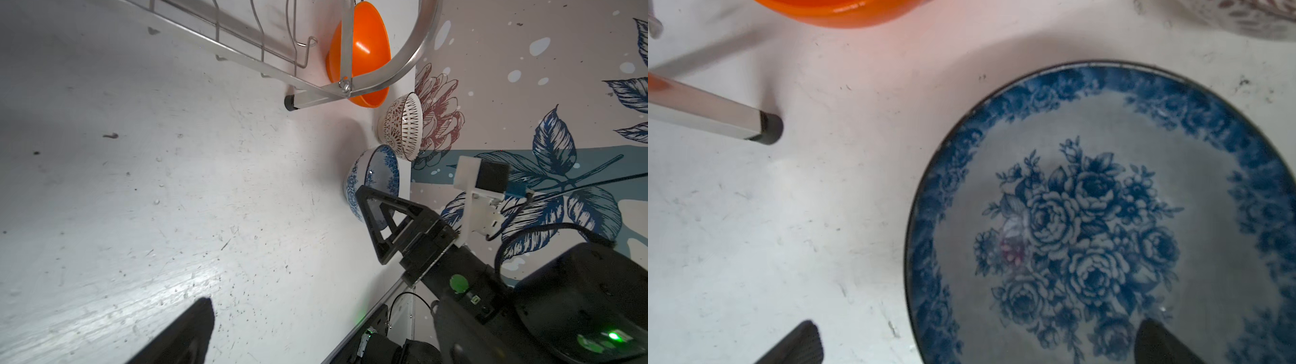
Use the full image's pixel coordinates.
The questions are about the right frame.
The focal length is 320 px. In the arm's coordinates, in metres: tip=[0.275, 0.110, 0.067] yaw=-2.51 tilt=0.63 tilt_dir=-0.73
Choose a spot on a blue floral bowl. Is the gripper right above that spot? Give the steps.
Blue floral bowl: pixel (1113, 257)
Going straight down, the gripper lands at: (989, 297)
Error right in the image ≈ 0.053 m
Error up in the image ≈ 0.013 m
Image right, in the arm's axes = (cos(yaw), sin(yaw)) = (cos(-2.51), sin(-2.51)) = (-0.807, -0.590)
Image up, in the arm's axes = (-sin(yaw), cos(yaw)) = (0.590, -0.807)
Move = error right · image right + error up · image up = 0.053 · (-0.807, -0.590) + 0.013 · (0.590, -0.807) = (-0.035, -0.042) m
New position = tip + move = (0.275, 0.110) + (-0.035, -0.042) = (0.240, 0.068) m
Length of the move = √((-0.035)² + (-0.042)²) = 0.055 m
Lined up (within 0.02 m)? 0.055 ≥ 0.02, so no
